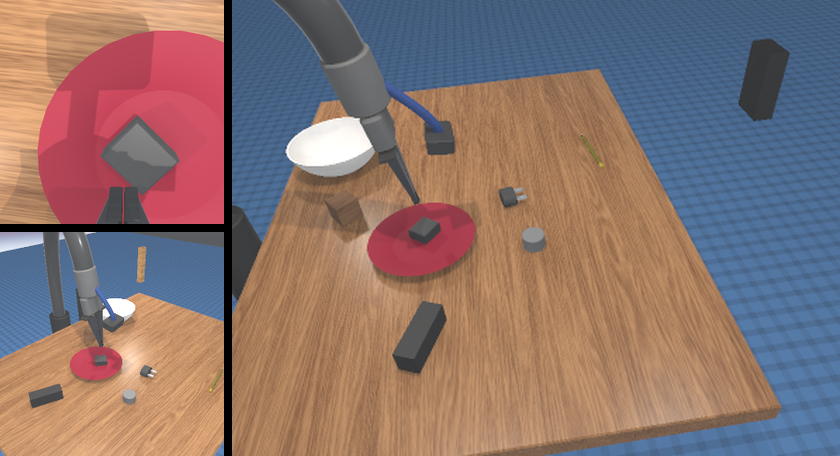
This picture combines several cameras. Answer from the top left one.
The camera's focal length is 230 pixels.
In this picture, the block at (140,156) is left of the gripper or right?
I'd say right.

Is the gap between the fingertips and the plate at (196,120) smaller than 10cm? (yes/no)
yes

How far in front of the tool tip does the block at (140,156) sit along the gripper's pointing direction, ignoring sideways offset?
Estimated 1.8in.

